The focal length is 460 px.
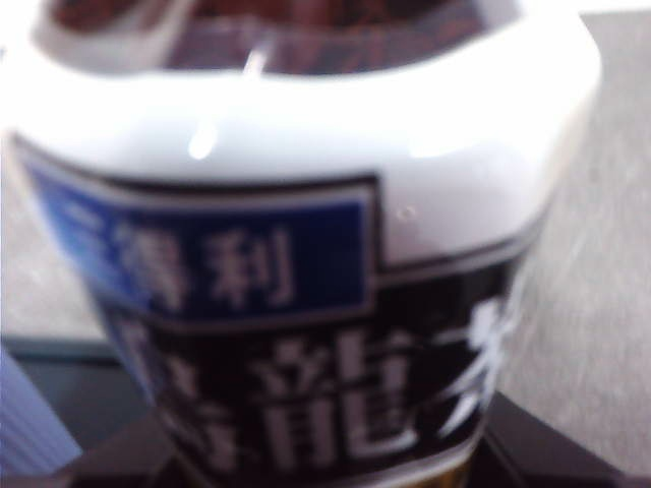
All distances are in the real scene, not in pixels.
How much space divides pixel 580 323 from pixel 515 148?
10.5 cm

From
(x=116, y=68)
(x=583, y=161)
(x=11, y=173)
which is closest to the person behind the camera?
(x=116, y=68)

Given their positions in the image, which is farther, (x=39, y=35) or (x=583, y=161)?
(x=583, y=161)

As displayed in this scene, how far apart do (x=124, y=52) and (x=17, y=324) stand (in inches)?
8.53

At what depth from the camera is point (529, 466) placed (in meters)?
0.07

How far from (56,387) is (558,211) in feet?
0.96

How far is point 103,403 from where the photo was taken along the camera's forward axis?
8.46 inches

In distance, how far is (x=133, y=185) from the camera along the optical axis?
0.227ft

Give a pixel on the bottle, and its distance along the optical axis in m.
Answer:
(304,254), 0.057 m

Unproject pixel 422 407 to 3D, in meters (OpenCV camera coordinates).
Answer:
(0.015, 0.028, 0.079)

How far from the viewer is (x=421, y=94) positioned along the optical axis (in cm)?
11.9

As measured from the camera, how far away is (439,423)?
80mm

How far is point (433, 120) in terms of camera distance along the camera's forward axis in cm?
11.6

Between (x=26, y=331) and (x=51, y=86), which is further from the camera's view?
(x=26, y=331)

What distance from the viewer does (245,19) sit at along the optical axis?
0.12 metres

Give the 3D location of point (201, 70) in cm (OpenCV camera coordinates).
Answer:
(-3.0, -3.9, 10.5)

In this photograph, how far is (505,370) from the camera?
208 millimetres

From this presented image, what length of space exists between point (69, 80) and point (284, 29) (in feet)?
0.17
